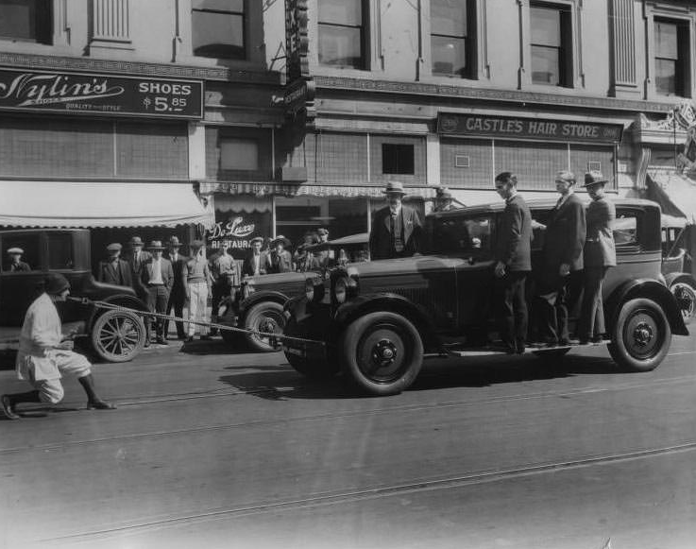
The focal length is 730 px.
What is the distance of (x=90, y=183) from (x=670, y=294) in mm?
10533

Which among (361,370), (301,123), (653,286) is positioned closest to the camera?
(361,370)

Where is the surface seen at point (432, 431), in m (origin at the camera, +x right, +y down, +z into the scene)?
(0.64, 1.20, 5.57)

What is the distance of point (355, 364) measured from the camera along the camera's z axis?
22.3 ft

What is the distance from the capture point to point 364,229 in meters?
15.7

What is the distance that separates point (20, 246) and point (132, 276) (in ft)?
8.49

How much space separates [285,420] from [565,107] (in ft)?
46.3

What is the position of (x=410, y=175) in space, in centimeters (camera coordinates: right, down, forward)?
(140, -223, 1630)

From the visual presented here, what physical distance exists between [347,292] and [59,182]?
8.89 metres

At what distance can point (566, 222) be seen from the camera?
7604mm

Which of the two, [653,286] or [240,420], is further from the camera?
[653,286]

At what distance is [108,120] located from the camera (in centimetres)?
1434

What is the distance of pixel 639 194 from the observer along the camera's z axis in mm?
18736

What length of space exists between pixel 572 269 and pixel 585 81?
12.0m

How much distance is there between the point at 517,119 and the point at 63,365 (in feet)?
43.0

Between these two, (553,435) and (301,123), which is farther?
(301,123)

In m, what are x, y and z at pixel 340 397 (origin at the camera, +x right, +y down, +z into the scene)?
(-0.07, 1.18, 6.95)

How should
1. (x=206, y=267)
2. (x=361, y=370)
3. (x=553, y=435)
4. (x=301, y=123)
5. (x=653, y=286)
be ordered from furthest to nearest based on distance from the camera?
1. (x=301, y=123)
2. (x=206, y=267)
3. (x=653, y=286)
4. (x=361, y=370)
5. (x=553, y=435)

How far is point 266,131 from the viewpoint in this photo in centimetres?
1572

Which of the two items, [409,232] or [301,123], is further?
[301,123]

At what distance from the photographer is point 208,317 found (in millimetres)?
12833

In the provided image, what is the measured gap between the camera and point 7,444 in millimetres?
5364

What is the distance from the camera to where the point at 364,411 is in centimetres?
628
